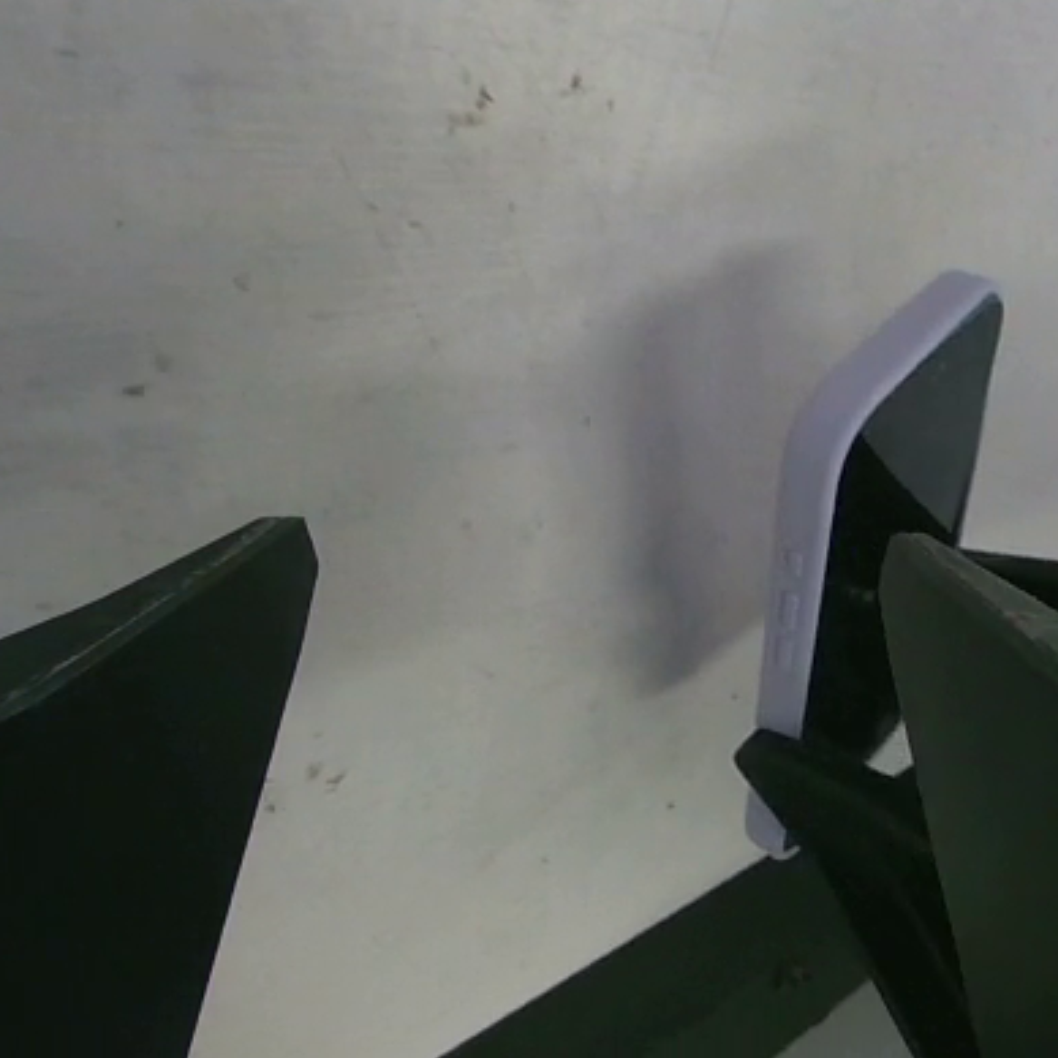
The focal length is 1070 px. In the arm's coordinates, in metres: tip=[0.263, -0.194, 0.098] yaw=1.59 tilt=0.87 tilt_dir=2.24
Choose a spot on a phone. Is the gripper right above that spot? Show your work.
Phone: pixel (885, 436)
Going straight down, the gripper lands at: (314, 390)
Gap right in the image: about 0.090 m
Gap up in the image: about -0.014 m
Image right, in the arm's axes = (cos(yaw), sin(yaw)) = (cos(1.59), sin(1.59)) = (-0.019, 1.000)
Image up, in the arm's axes = (-sin(yaw), cos(yaw)) = (-1.000, -0.019)
Move = gap right * image right + gap up * image up = 0.090 * (-0.019, 1.000) + (-0.014) * (-1.000, -0.019) = (0.012, 0.090) m
New position = tip + move = (0.263, -0.194) + (0.012, 0.090) = (0.275, -0.104) m
Length of the move = sqrt(0.012^2 + 0.090^2) = 0.091 m
Lined up (within 0.02 m)? 0.091 >= 0.02, so no
